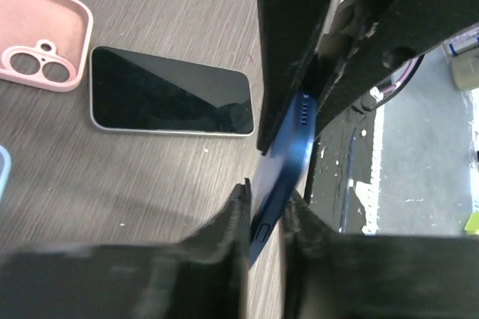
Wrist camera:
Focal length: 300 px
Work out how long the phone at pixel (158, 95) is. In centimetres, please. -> 14.4
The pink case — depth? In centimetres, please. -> 21.5
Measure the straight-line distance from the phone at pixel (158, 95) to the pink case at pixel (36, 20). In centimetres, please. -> 9.6
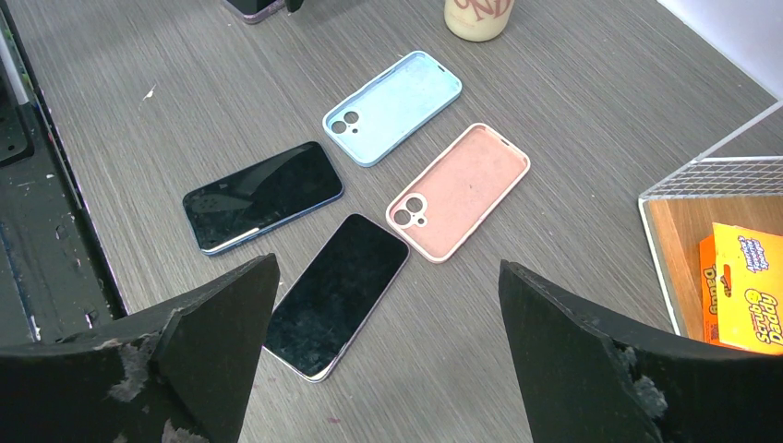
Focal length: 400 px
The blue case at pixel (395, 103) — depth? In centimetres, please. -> 43.7
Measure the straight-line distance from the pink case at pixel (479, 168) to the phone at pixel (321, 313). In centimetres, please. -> 21.1
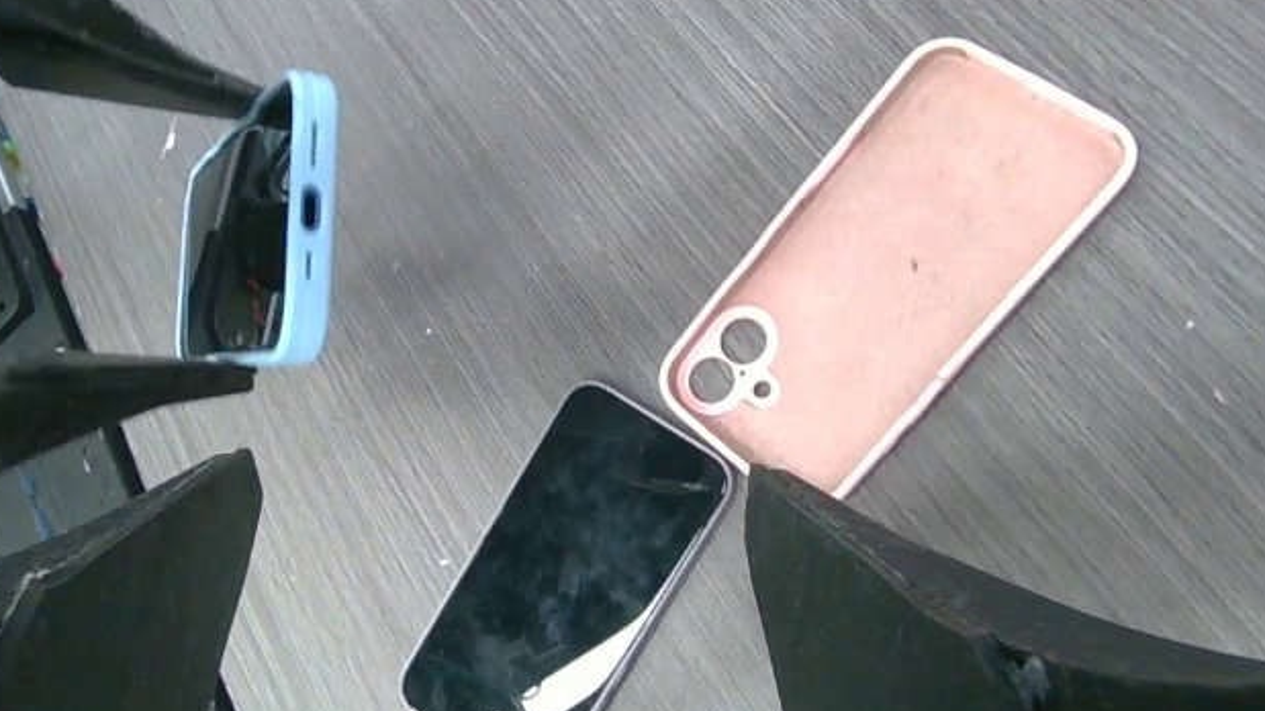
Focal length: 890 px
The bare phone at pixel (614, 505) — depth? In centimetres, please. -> 31.8
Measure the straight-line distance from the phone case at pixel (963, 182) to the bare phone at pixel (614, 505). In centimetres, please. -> 15.8
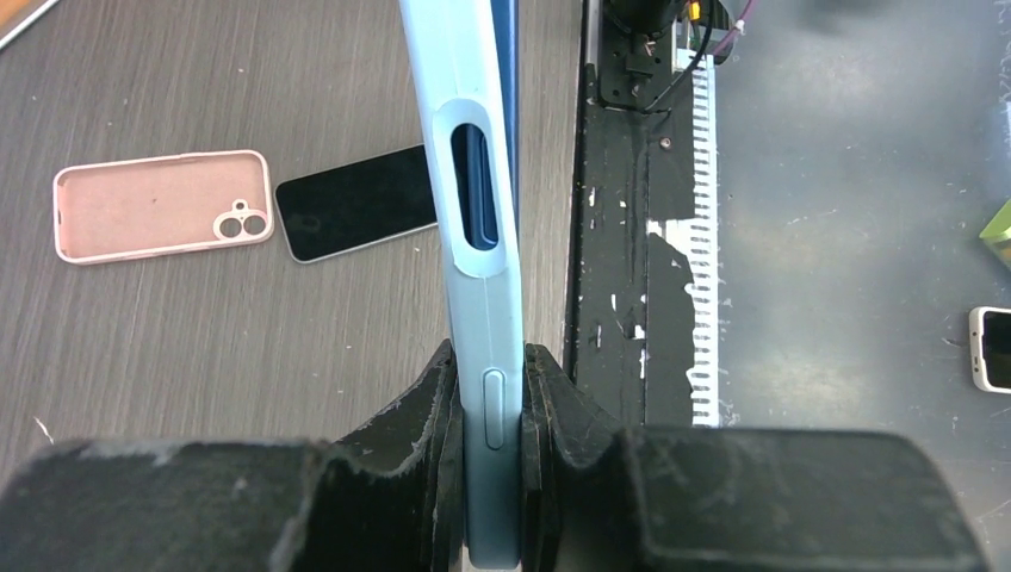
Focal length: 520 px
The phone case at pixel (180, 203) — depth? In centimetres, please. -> 40.0
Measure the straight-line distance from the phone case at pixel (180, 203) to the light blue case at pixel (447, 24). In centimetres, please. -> 41.5
